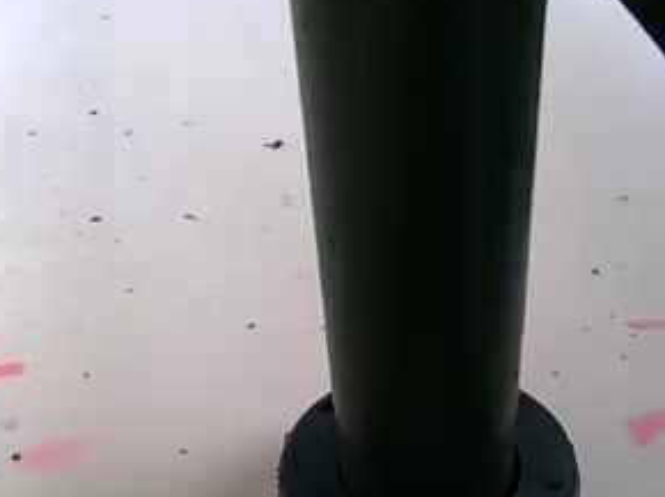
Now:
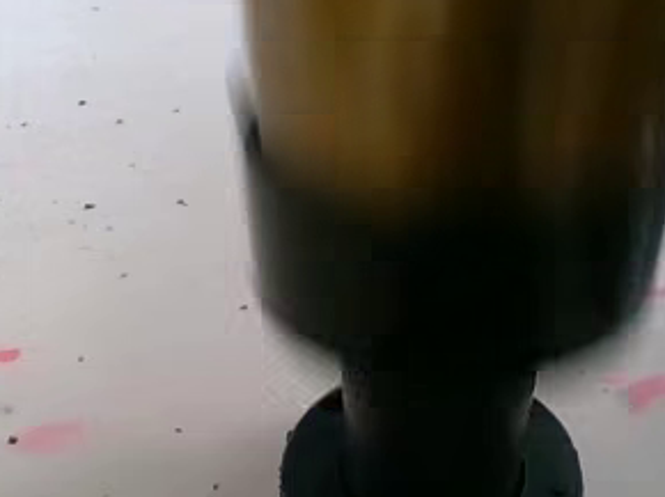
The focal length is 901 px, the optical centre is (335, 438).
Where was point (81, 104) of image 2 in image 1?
[91, 114]
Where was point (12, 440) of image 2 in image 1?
[15, 457]
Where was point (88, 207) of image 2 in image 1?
[95, 219]
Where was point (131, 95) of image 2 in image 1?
[141, 105]
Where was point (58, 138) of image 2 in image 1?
[66, 148]
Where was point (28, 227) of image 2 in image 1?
[34, 239]
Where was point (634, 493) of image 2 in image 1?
out of view
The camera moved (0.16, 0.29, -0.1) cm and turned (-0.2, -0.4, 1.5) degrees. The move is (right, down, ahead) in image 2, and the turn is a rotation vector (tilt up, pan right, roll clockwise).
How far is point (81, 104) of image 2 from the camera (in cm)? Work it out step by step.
Match in image 1: (91, 114)
Lens distortion: small
With the camera's turn undone = (91, 114) rotated by (0.2, 0.4, -1.5) degrees = (89, 117)
Disparity in y = 117 - 104 = 13 px
Pixels from centre = 117 - 438 = -321 px
Depth = (focal length * move down - pixels from centre * move ahead) / disparity = (901 * 0.29 - (-321) * (-0.1)) / 13 = (261.29 - 32.1) / 13 = 229.19 / 13 = 17.6 cm
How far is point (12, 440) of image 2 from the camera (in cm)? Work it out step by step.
Match in image 1: (15, 457)
Lens distortion: small
With the camera's turn undone = (15, 457) rotated by (0.2, 0.4, -1.5) degrees = (23, 462)
Disparity in y = 462 - 440 = 22 px
Pixels from centre = 462 - 438 = 24 px
Depth = (focal length * move down - pixels from centre * move ahead) / disparity = (901 * 0.29 - 24 * (-0.1)) / 22 = (261.29 - (-2.4)) / 22 = 263.69 / 22 = 12.0 cm
